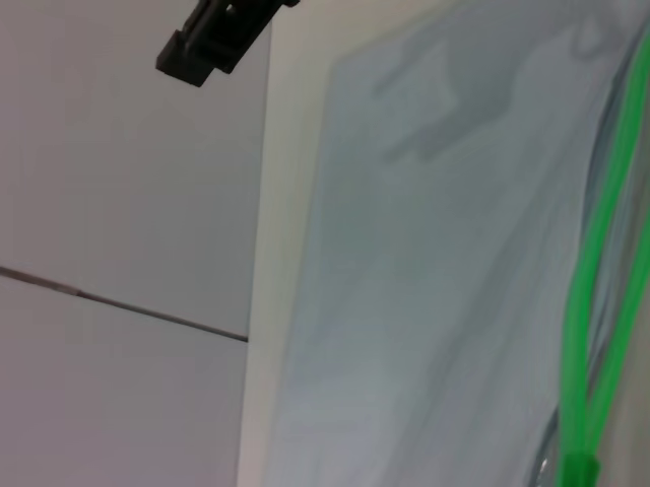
> If I drew a straight line from pixel column 437, row 236 to the strips seen at column 578, row 294, how long would it be?
8.6 cm
> I need to know which is nearer the camera, the strips seen at column 578, row 294 or pixel column 73, row 68.
the strips seen at column 578, row 294
> How much deeper does pixel column 437, row 236 sit in the image than pixel column 466, row 431?
4.8 cm
> What's the 3D distance pixel column 466, row 431 to pixel column 73, row 139?
27.9 cm
> Depth-wise, which is further back, pixel column 452, row 388 or pixel column 178, row 261?
pixel column 178, row 261
> What is the depth value of pixel column 73, row 139?
37.8 cm
> Estimate the distance that separates pixel column 290, row 69 and pixel column 178, row 261.
20.3 cm
